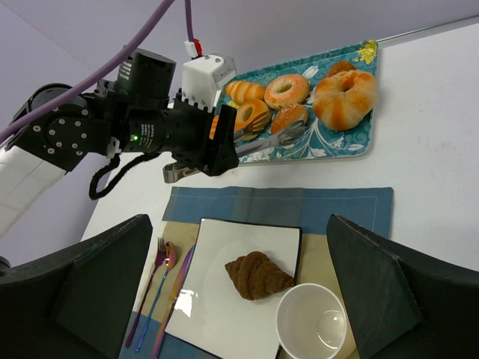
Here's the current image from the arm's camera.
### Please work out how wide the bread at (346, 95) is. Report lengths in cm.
Maybe 10.1 centimeters.

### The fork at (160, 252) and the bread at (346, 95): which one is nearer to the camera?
the bread

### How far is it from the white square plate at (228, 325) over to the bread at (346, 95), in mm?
420 millimeters

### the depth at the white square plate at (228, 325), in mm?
458 millimeters or so.

